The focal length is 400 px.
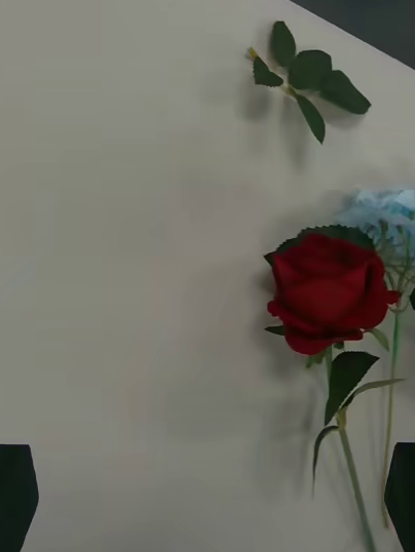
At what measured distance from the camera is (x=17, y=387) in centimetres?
23.3

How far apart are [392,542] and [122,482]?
275 millimetres

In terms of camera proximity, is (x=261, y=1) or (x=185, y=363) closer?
(x=185, y=363)

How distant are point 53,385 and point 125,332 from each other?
2.03 inches

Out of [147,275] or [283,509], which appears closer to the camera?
[147,275]

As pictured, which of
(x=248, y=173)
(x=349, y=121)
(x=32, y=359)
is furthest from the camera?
(x=349, y=121)

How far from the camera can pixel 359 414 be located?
0.358 metres

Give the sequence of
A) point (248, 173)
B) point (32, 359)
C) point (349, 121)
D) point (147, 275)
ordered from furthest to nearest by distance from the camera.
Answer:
1. point (349, 121)
2. point (248, 173)
3. point (147, 275)
4. point (32, 359)

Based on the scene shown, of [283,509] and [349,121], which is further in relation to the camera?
[349,121]

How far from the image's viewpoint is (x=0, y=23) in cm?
22.9

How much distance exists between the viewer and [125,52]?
0.867 ft

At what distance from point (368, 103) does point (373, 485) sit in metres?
0.353

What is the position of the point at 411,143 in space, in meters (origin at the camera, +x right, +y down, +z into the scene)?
(0.209, -0.137, 0.401)

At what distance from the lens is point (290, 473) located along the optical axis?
0.322 metres

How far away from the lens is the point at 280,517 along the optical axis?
317 mm

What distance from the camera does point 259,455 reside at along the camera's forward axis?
1.012 feet

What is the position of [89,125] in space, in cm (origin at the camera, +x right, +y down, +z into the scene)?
(-7.5, -9.6, 25.3)

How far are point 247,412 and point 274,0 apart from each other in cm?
33.6

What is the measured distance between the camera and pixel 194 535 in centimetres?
28.3

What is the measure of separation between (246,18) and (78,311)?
0.260 m

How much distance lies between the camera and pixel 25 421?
23.5 cm

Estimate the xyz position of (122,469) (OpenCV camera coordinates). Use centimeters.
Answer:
(-5.3, 12.2, 26.0)

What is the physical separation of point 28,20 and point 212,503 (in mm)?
339
